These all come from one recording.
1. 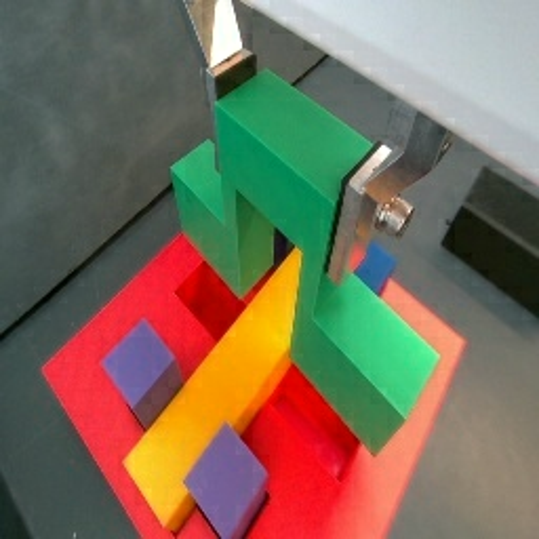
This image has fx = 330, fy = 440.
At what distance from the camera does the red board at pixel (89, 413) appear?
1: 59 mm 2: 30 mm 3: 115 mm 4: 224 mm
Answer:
4
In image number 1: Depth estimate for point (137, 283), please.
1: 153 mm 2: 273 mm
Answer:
2
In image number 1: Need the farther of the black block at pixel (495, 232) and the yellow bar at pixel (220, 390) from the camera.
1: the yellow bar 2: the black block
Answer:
2
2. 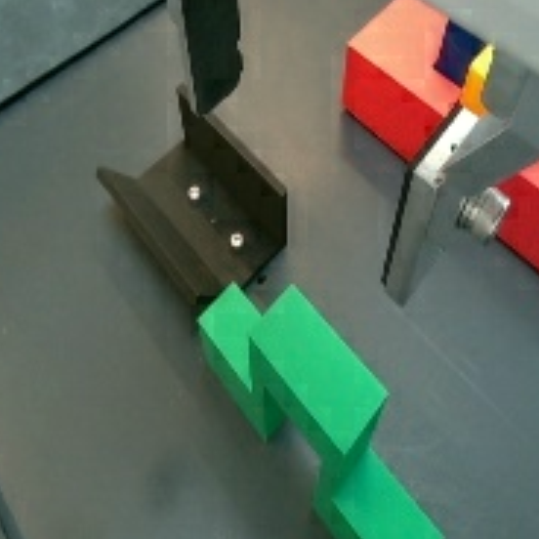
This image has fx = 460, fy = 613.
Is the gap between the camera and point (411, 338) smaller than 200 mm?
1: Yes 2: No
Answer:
2
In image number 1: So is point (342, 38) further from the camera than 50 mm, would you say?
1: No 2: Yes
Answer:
2
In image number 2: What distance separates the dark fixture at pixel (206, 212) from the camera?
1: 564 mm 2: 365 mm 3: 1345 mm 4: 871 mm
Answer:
2
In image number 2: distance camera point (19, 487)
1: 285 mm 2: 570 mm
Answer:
1
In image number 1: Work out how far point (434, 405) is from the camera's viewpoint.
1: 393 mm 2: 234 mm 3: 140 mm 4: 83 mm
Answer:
2
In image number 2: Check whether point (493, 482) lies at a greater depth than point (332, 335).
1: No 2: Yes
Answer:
2
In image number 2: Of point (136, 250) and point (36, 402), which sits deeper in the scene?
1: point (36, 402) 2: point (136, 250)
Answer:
2
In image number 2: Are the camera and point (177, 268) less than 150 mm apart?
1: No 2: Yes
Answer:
1
